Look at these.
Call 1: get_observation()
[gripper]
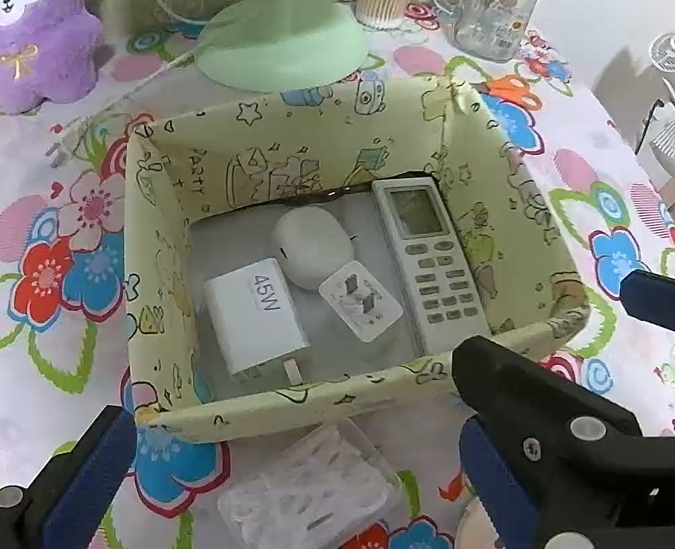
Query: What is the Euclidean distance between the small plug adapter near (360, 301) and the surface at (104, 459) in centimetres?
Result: About 14.6 centimetres.
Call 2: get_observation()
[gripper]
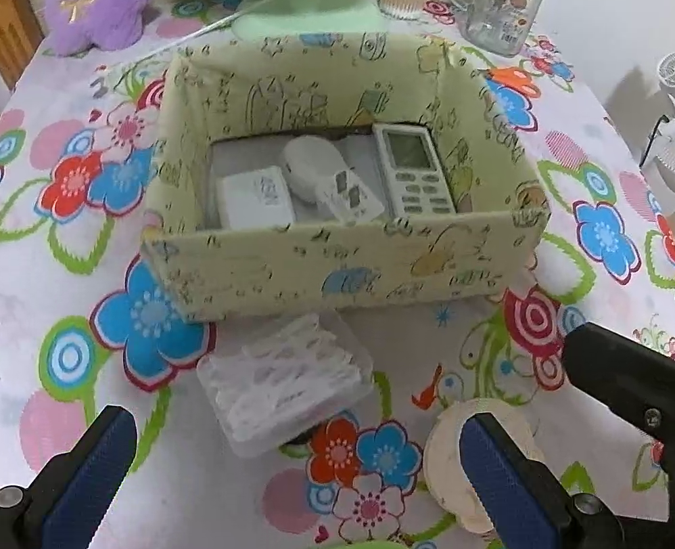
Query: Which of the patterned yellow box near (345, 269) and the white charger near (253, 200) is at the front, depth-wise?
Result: The patterned yellow box.
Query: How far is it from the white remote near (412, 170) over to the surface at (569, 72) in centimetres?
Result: About 36.9 centimetres.
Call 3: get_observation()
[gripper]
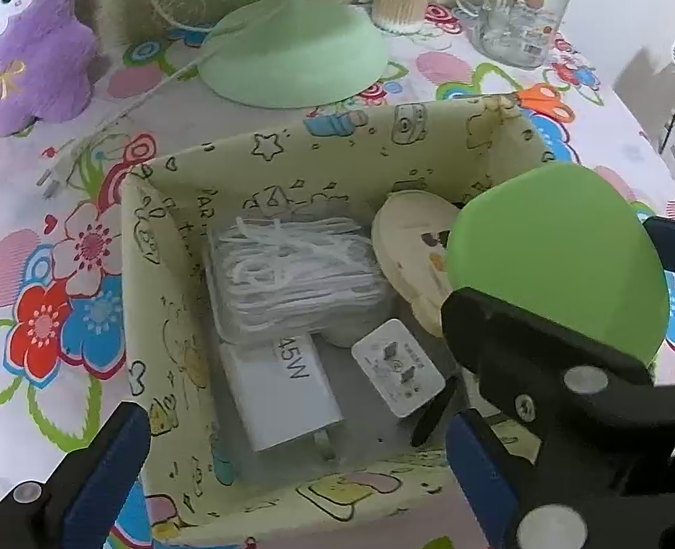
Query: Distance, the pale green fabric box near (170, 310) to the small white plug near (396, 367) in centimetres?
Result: About 9.9 centimetres.
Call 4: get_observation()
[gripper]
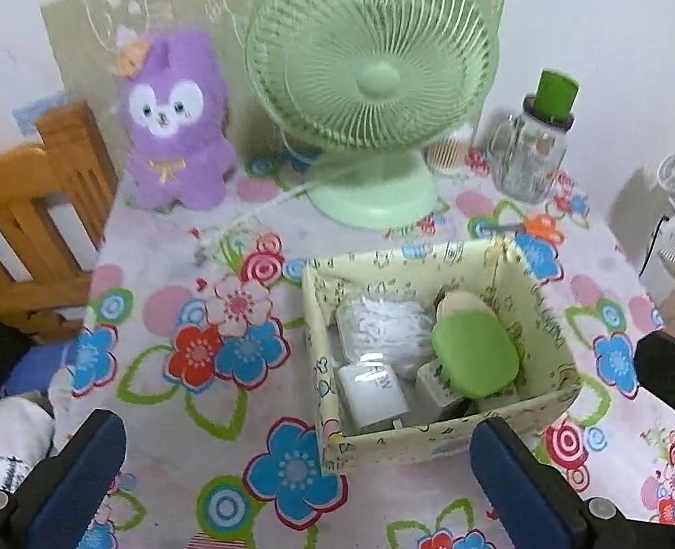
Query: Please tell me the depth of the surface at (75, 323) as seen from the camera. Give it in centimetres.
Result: About 73.8 centimetres.
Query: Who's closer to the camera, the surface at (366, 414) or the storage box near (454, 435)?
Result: The storage box near (454, 435).
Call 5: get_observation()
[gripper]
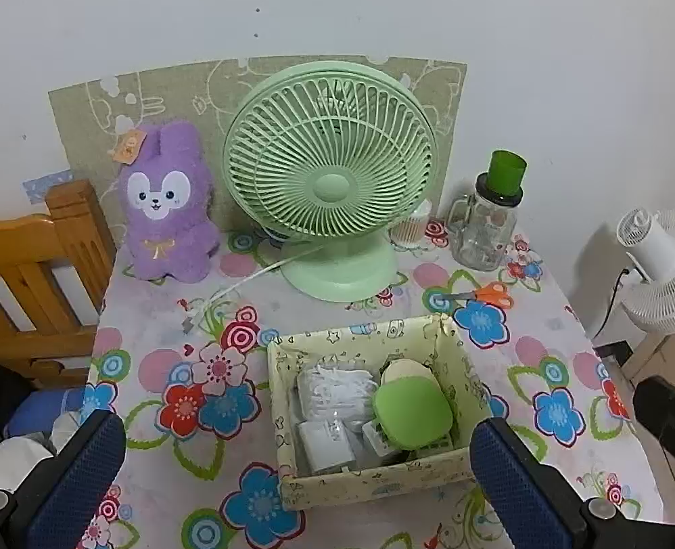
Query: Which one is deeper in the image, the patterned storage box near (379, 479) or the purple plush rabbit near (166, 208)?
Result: The purple plush rabbit.
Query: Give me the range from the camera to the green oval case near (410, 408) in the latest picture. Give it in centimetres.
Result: About 39.3 centimetres.
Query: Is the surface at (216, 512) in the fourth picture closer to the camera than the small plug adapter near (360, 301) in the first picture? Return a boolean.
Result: False
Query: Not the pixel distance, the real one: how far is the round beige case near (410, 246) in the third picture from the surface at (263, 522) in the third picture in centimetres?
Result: About 13.4 centimetres.
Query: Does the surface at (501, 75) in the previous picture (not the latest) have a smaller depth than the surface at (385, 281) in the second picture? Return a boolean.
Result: False
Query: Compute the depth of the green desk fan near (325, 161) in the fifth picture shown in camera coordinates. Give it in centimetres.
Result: About 37.2 centimetres.
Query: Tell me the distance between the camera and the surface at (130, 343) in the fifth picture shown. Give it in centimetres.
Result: About 49.8 centimetres.
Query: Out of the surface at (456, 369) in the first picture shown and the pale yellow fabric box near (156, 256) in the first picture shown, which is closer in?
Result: The surface at (456, 369) in the first picture shown.
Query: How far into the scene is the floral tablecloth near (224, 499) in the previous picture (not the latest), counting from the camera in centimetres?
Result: About 29.6 centimetres.
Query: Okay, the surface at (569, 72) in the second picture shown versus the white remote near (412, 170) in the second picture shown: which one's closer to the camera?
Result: The white remote near (412, 170) in the second picture shown.
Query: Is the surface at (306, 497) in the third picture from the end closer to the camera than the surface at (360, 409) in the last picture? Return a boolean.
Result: True
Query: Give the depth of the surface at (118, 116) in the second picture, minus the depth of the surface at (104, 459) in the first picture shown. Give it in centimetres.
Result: 24.3 centimetres.
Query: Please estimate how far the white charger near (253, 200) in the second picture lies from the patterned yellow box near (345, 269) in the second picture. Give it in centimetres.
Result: About 8.4 centimetres.
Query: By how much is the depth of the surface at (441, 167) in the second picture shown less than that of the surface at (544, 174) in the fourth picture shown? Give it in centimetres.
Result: 21.0 centimetres.
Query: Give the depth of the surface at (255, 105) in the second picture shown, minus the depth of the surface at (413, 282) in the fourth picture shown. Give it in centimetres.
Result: -9.5 centimetres.
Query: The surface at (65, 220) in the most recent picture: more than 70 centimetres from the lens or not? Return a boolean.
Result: False
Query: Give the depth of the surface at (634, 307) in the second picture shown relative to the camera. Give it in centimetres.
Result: About 29.1 centimetres.
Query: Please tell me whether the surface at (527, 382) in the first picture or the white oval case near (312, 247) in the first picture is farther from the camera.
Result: The white oval case near (312, 247) in the first picture.
